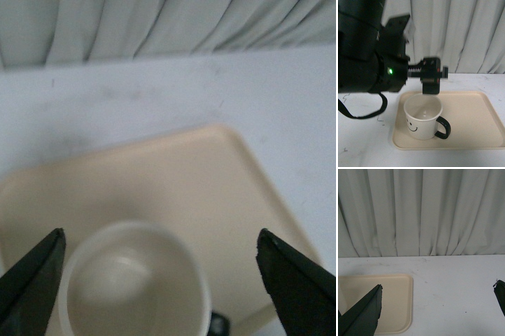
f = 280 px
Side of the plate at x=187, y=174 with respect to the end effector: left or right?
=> right
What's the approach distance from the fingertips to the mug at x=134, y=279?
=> roughly 91mm
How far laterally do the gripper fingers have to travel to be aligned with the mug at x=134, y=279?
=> 4mm to the left
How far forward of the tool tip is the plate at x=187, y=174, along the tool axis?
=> roughly 200mm
